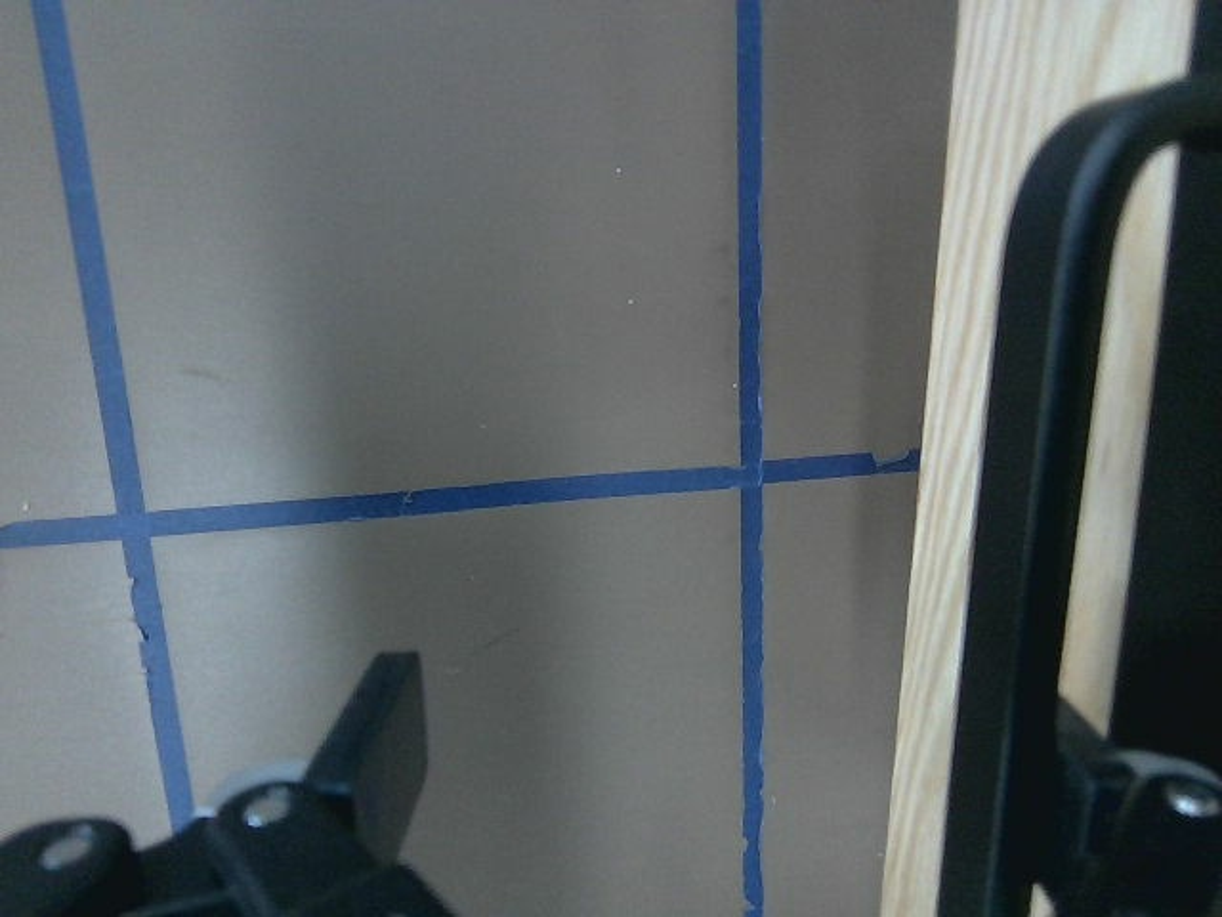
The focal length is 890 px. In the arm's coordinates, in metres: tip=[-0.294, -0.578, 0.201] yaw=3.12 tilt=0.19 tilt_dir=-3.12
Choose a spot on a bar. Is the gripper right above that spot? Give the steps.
Bar: at (1022, 480)
Going straight down, the gripper lands at: (570, 456)
Gap right in the image ≈ 0.028 m
Gap up in the image ≈ 0.046 m, after correcting for the viewing angle (in raw pixels, the point is below the landing spot)
Image right, in the arm's axes = (cos(yaw), sin(yaw)) = (cos(3.12), sin(3.12)) = (-1.000, 0.022)
Image up, in the arm's axes = (-sin(yaw), cos(yaw)) = (-0.022, -1.000)
Move = gap right × image right + gap up × image up = 0.028 × (-1.000, 0.022) + 0.046 × (-0.022, -1.000) = (-0.029, -0.045) m
Goal = tip + move = (-0.294, -0.578) + (-0.029, -0.045) = (-0.323, -0.623) m
Distance to move = √((-0.029)² + (-0.045)²) = 0.054 m
Lined up (within 0.02 m)? 0.054 ≥ 0.02, so no
